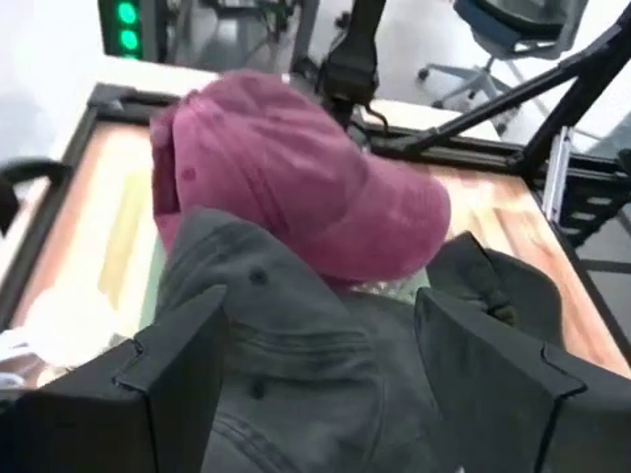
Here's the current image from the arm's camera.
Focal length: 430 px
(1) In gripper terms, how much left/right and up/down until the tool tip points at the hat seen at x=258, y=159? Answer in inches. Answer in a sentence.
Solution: Aiming the tool tip at the hat seen at x=258, y=159 without moving forward requires 1.2 inches left and 0.5 inches up.
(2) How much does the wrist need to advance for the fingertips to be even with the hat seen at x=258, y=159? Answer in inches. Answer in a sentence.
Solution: Along the gripper's pointing direction, the hat seen at x=258, y=159 lies ahead of the fingertips by 6.7 inches.
